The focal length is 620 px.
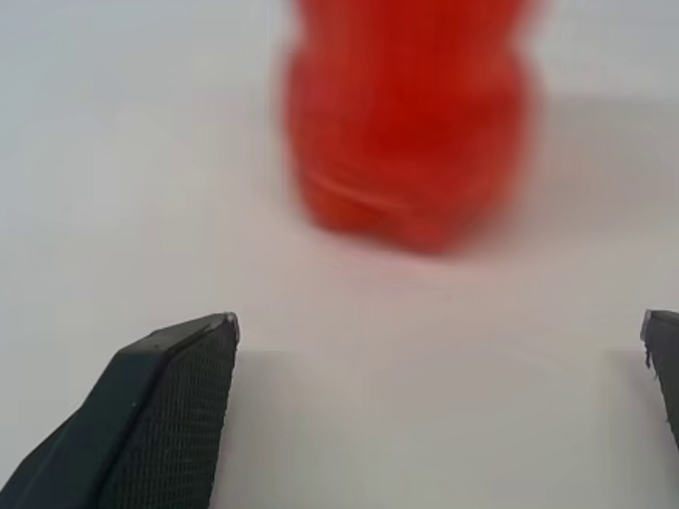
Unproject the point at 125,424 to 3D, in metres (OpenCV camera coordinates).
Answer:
(-0.023, 0.018, 0.066)

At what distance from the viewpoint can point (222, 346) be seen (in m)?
0.095

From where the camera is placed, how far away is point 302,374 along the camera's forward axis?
0.117 metres

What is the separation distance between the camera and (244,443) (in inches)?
4.19

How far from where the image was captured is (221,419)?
0.091m

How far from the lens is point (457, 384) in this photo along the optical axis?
11.6 cm

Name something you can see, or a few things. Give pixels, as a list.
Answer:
- red drink (417, 75)

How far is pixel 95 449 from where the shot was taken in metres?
0.063

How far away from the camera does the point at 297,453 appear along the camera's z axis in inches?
4.14

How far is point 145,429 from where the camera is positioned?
68 mm
